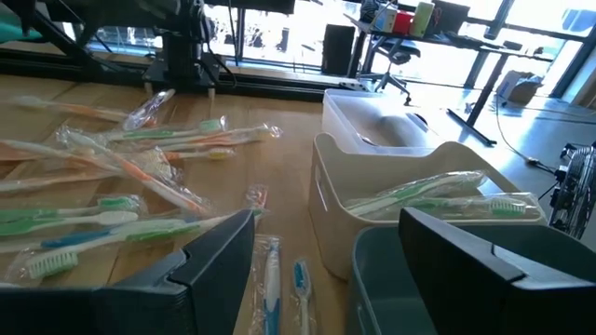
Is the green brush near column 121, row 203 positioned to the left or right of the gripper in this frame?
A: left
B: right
A: left
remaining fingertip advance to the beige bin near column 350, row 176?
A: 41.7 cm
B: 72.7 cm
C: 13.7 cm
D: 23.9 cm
D: 23.9 cm
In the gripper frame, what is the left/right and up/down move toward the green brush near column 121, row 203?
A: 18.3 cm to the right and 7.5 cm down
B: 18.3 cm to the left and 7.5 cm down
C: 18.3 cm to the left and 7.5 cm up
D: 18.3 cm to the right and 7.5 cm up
B: 18.3 cm to the left and 7.5 cm down
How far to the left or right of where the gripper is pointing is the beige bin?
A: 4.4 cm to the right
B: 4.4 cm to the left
A: 4.4 cm to the right
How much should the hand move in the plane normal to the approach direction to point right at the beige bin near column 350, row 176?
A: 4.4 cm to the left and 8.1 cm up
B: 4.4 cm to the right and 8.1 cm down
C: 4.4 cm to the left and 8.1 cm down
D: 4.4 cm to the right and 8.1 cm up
B: 4.4 cm to the right and 8.1 cm down
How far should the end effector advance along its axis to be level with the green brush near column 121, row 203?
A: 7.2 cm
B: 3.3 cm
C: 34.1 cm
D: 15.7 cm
D: 15.7 cm
